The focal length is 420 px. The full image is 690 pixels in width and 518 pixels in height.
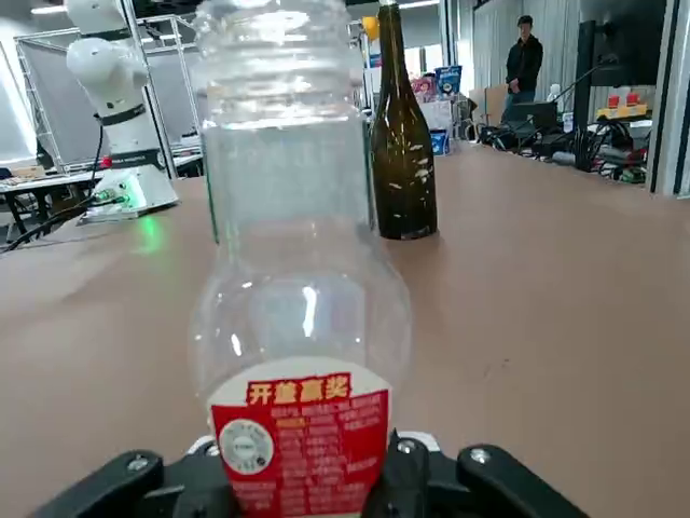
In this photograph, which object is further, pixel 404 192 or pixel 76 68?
pixel 76 68

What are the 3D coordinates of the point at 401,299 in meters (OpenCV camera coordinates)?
(0.015, 0.010, 0.111)

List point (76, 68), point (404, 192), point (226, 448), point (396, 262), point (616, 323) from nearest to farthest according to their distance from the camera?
point (226, 448), point (616, 323), point (396, 262), point (404, 192), point (76, 68)

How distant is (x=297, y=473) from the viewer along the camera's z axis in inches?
3.63

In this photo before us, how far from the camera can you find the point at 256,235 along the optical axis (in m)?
0.098

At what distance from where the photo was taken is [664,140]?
0.570m

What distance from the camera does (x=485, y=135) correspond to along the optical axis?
4.700 feet

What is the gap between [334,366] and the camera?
9.0 centimetres

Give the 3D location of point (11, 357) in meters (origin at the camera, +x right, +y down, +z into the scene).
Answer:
(-0.323, 0.093, 0.399)

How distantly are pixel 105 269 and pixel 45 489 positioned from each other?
457 millimetres

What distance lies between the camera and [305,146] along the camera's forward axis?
96 millimetres

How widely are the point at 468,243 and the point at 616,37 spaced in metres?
0.981

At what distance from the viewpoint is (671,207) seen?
560mm

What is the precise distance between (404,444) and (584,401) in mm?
194

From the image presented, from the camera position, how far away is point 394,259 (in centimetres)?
51.9

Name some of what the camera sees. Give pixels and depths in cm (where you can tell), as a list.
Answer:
- drink bottle [297,271]: 9.7 cm
- person [525,65]

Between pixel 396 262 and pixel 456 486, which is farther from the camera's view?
pixel 396 262

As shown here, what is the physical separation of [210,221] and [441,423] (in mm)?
715
